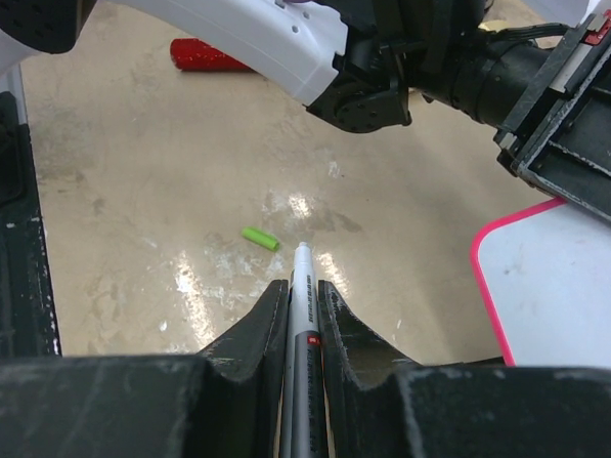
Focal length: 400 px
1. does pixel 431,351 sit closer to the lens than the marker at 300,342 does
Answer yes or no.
no
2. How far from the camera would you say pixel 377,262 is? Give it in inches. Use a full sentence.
Pixel 377,262 lies at roughly 16 in from the camera.
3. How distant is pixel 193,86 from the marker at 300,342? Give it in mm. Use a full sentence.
In the real scene, the marker at 300,342 and pixel 193,86 are separated by 523 mm, point to point.
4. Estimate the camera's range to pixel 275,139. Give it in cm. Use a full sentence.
The distance from the camera to pixel 275,139 is 50 cm.
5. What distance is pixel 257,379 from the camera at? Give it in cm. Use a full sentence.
Measured from the camera, pixel 257,379 is 6 cm away.
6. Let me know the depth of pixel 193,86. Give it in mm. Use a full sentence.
The camera sees pixel 193,86 at a depth of 559 mm.
